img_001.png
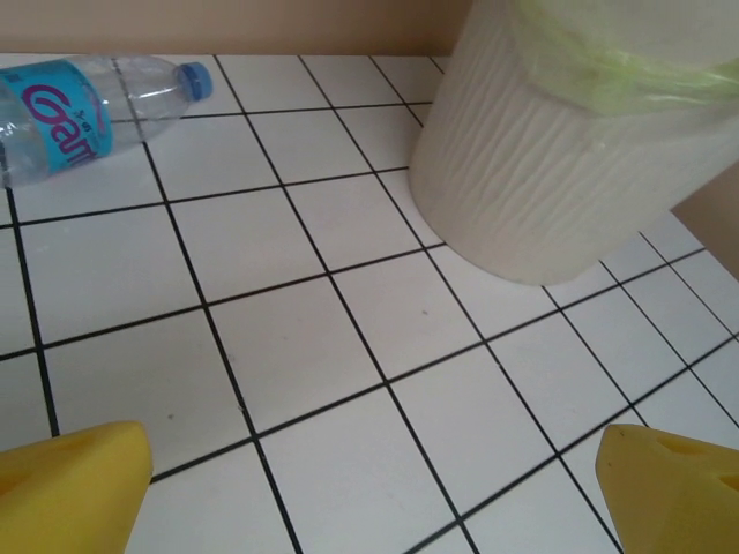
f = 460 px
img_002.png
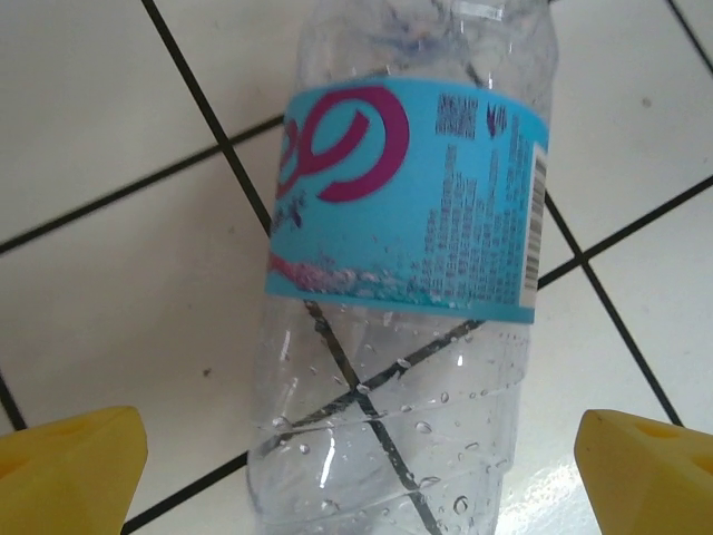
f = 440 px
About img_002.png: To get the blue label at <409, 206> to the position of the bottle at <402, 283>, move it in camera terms 0.1 inches to the left, 0.6 inches down and 0.0 inches back.
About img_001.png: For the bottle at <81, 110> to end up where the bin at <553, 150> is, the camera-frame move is 12.7 inches to the right, 1.1 inches down and 0.1 inches forward.
